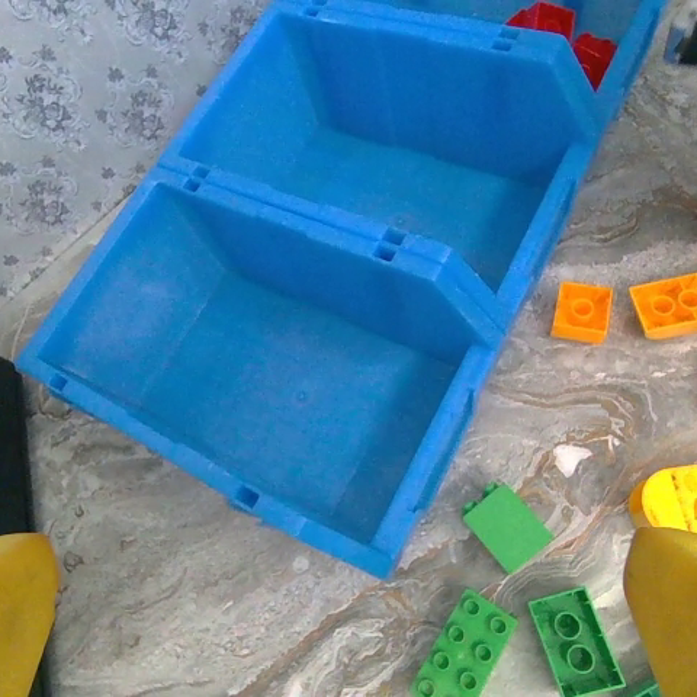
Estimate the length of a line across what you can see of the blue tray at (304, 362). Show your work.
Physical size ≈ 15.0 cm
Edges: (197, 476), (348, 233)
Apparent size = √((348 - 197)² + (476 - 233)²) = 286 px
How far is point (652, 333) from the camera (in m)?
0.345
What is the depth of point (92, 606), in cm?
38.3
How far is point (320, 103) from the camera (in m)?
0.460
